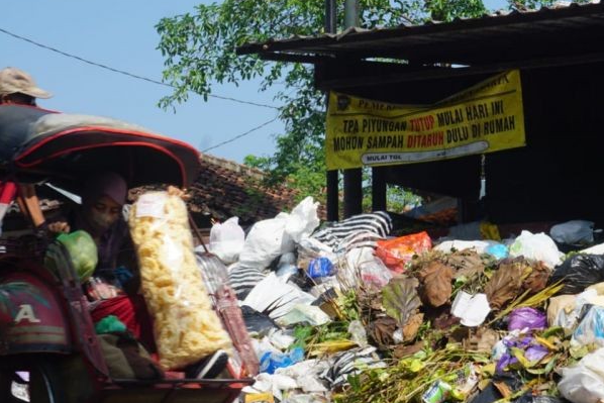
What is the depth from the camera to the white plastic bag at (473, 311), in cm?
1024.2
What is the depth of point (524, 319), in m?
10.121
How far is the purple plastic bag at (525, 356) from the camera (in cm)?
925.8
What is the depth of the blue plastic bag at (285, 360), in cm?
1060.2
